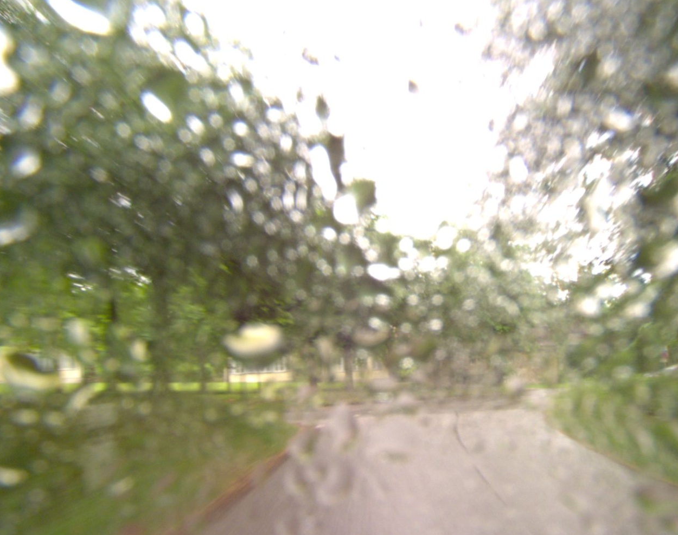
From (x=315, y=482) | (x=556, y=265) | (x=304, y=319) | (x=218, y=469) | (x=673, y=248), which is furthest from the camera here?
(x=304, y=319)

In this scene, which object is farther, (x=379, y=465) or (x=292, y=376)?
(x=292, y=376)

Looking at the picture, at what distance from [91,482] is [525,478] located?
660 cm

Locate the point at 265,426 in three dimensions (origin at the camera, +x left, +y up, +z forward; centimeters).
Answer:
(193, -418, 1260)

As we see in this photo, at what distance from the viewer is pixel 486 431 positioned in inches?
578

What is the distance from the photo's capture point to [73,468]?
21.5ft

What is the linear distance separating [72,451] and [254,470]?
110 inches

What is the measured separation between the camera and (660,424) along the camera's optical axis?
11183 millimetres

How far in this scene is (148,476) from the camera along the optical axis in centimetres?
687

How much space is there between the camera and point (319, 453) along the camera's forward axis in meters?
9.89

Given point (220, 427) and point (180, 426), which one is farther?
point (220, 427)

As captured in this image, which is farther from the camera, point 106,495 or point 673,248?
point 673,248

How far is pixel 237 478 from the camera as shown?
283 inches

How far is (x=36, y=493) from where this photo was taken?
18.6 feet

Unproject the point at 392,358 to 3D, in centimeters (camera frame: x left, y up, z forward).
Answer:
(-494, -824, 4416)

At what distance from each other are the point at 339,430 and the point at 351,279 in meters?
18.3

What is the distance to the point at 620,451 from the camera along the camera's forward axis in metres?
9.11

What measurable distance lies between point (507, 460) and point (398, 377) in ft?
150

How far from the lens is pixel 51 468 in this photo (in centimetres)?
640

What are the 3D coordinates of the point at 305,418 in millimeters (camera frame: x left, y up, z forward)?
(1427, -6381, 20346)

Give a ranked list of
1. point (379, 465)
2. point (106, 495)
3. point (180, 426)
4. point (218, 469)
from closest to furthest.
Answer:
point (106, 495), point (218, 469), point (379, 465), point (180, 426)

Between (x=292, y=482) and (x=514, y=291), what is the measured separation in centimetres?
4477

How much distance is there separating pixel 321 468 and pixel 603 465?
17.3ft
